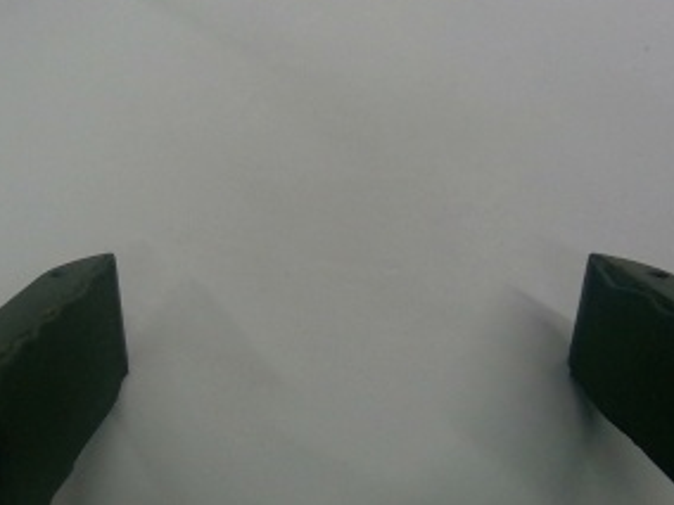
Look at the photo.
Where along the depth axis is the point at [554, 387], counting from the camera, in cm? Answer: 10.2 cm
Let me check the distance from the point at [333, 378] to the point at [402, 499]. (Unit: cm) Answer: 2.4 cm
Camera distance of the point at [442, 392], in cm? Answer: 10.0 cm
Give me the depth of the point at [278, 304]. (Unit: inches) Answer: 4.2 in
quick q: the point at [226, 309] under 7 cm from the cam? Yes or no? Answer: no
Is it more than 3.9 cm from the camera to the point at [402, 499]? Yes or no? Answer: yes
